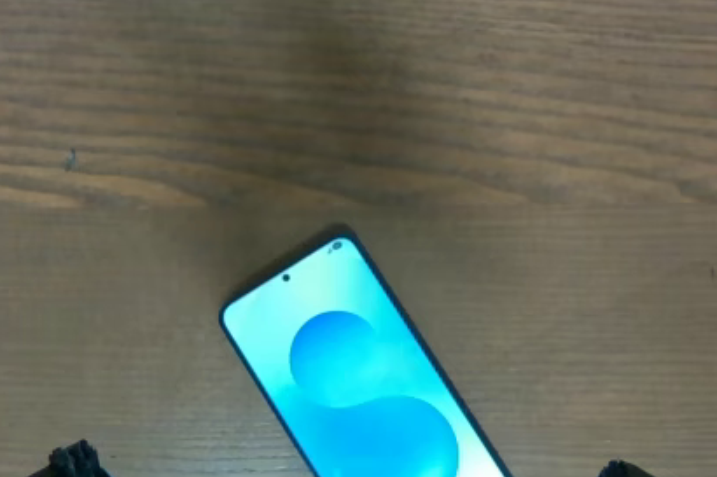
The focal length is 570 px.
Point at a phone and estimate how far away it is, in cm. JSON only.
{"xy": [397, 451], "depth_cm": 25.9}
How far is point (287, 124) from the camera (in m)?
0.283
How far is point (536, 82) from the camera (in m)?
0.294
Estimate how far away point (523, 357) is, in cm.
27.7
